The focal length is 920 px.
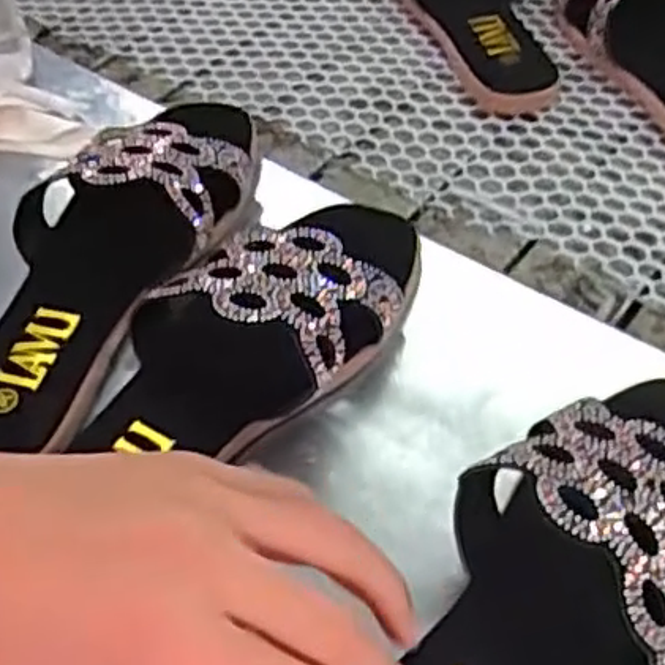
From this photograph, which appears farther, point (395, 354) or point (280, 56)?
point (280, 56)

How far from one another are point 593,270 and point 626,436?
0.169 metres

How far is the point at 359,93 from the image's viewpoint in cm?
59.3

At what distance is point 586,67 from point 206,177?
28.5cm

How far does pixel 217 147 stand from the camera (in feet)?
1.509

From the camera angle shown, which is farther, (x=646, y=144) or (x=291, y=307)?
(x=646, y=144)

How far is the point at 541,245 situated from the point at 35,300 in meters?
0.260

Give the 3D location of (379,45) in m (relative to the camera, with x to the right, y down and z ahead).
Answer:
(0.032, -0.195, 0.627)

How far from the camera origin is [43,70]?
0.573 metres

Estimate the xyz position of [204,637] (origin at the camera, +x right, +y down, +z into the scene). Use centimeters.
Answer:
(-3.6, 8.5, 25.9)

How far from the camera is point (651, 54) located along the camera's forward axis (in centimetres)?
59.4

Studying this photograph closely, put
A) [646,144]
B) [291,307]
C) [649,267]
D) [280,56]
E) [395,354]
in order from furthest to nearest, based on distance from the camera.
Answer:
[280,56] → [646,144] → [649,267] → [395,354] → [291,307]

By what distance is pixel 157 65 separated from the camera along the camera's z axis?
0.647 metres

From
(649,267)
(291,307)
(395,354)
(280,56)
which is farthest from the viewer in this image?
(280,56)

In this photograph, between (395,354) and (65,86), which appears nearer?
(395,354)

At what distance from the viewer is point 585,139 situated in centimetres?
55.1

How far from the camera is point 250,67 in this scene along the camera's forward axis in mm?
631

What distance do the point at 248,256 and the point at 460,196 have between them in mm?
179

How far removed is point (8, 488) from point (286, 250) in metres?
0.161

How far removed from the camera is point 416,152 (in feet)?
1.817

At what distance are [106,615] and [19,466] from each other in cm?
6.1

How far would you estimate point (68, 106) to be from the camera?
0.544 m

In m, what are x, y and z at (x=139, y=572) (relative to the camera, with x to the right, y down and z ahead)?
(-0.055, 0.068, 0.265)
